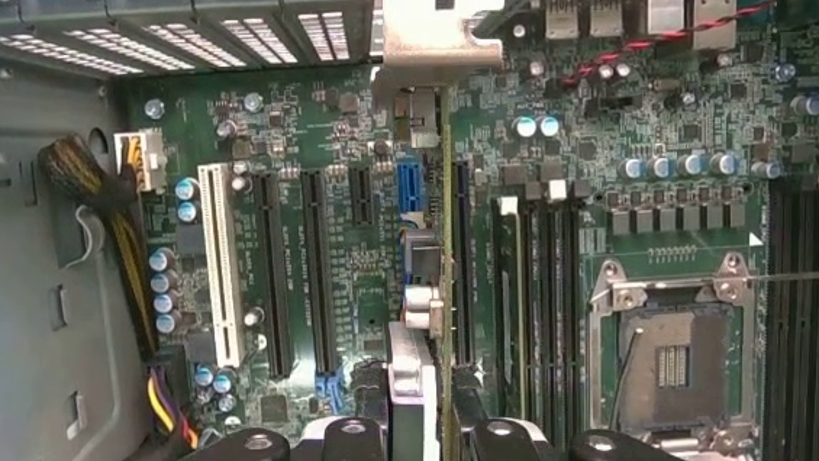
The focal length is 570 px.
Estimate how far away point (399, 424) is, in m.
0.129
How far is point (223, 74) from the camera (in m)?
0.239
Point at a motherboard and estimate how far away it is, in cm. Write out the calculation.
Position in the image: (616, 197)
Endpoints: (148, 244), (796, 244)
Apparent size = 796 - 148 = 648 px
True size ≈ 28.6 cm
Distance from the camera = focal length × true size / apparent size = 570 × 28.6 / 648 = 25.2 cm
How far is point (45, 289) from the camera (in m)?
0.184
